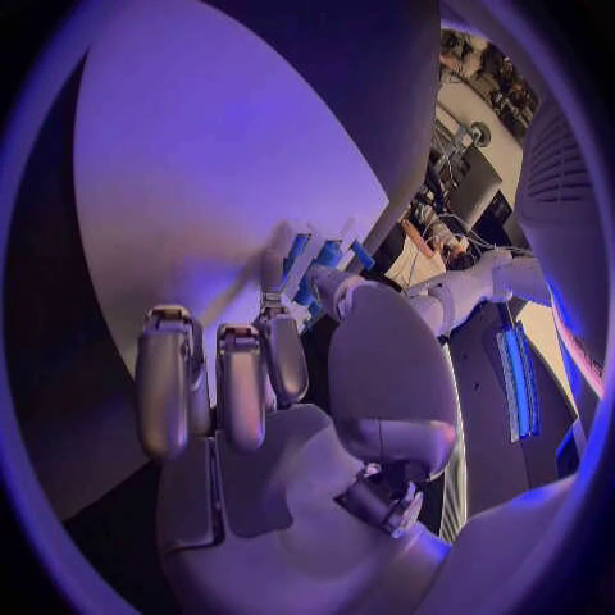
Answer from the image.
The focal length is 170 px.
The range from the camera to the spot at pixel (x=309, y=181) is 10.8 cm.
As the crow flies, the spot at pixel (x=309, y=181) to the spot at pixel (x=154, y=264) is 10.2 cm.
Of the spot at pixel (x=367, y=223) and the spot at pixel (x=231, y=195), the one farther from the camera is the spot at pixel (x=367, y=223).
Seen from the camera, the spot at pixel (x=154, y=264) lies at a depth of 6.1 cm.
Looking through the camera, the spot at pixel (x=285, y=190) is about 9.9 cm away.
Measured from the camera, the spot at pixel (x=358, y=139) is 11.0 cm away.
